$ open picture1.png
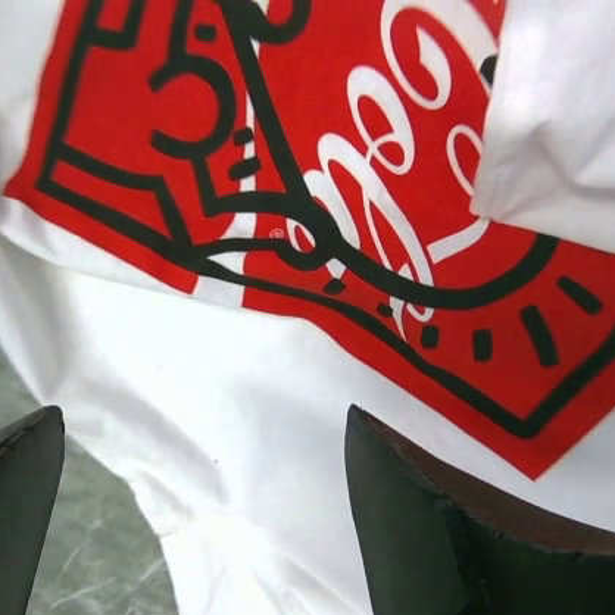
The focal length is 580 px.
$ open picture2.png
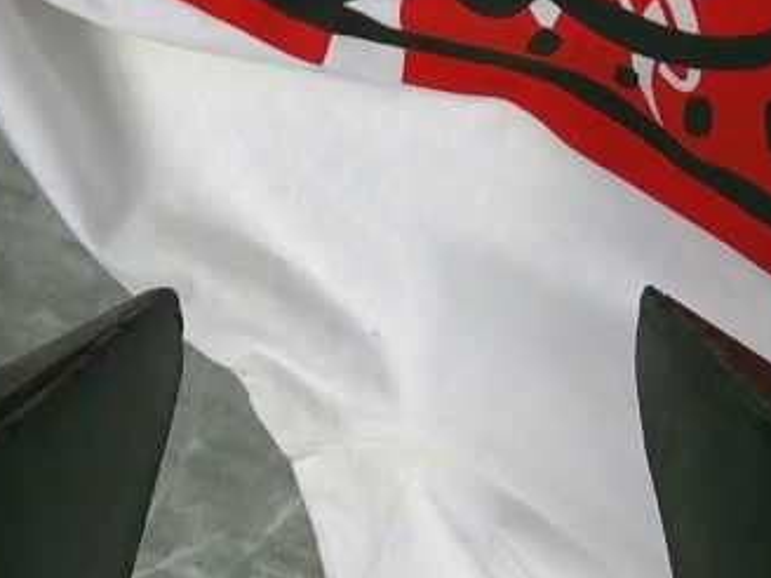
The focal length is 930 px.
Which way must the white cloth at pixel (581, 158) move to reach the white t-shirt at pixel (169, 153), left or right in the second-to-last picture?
Left.
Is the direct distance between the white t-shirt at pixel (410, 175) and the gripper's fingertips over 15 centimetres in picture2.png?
No.
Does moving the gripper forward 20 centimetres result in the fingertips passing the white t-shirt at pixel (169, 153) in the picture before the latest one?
Yes.
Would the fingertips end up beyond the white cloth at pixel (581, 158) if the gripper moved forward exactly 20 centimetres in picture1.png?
Yes.
